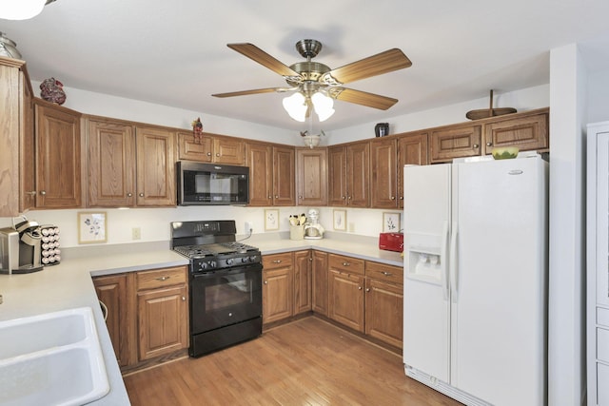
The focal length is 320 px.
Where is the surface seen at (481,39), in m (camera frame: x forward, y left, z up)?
(1.84, -1.02, 0.94)

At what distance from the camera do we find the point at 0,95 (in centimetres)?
142

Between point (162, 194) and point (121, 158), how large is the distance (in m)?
0.46

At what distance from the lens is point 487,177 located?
2.07m

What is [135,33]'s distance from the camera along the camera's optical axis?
1.77 metres

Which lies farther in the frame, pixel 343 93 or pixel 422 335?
pixel 422 335

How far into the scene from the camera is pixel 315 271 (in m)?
3.64

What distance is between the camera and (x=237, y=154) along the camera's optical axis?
347 cm

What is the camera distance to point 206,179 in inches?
125

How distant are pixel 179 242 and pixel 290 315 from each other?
4.65ft

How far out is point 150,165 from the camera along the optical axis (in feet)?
9.64

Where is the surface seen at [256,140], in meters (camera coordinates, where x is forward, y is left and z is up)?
(3.71, 0.56, 0.73)

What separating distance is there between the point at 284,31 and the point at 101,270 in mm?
2100

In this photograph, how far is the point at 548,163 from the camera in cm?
211

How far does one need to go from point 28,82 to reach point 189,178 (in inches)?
55.0

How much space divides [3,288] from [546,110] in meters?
3.71

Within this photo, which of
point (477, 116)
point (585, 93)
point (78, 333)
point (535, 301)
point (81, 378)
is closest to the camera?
point (81, 378)

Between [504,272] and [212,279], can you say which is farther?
[212,279]

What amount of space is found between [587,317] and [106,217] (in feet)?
12.4

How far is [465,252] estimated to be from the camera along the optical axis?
2.17 m

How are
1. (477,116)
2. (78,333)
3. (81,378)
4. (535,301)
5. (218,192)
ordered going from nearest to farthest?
(81,378) → (78,333) → (535,301) → (477,116) → (218,192)

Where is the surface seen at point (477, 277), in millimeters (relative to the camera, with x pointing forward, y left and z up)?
(2121, -1146, -493)

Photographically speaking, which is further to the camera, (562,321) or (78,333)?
(562,321)
